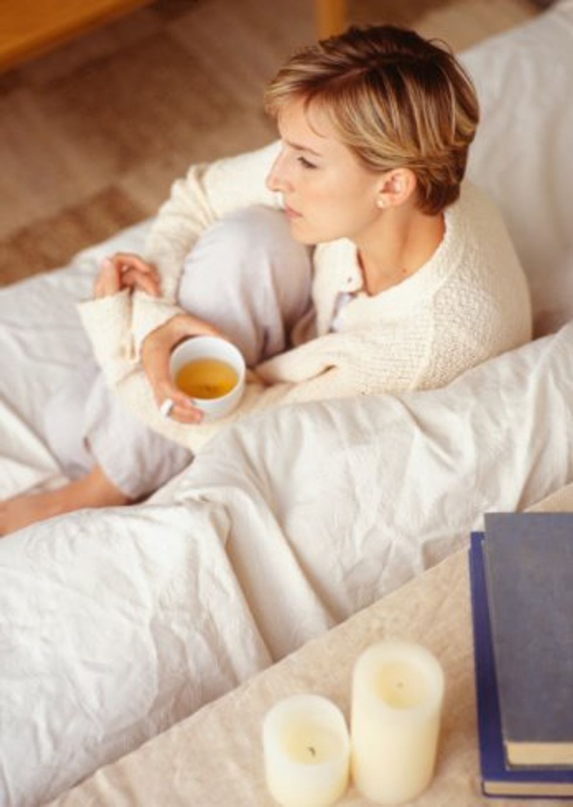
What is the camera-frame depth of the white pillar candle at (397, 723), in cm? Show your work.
Opposite edges: (399, 641), (392, 805)
Real size across the view ≈ 12.6 cm
Size in pixels = √((399 - 392)² + (805 - 641)²) = 164 px
Focal length ≈ 1860 px
Distance = focal length · real size / size in pixels = 1860 · 12.6 / 164 = 142.9 cm
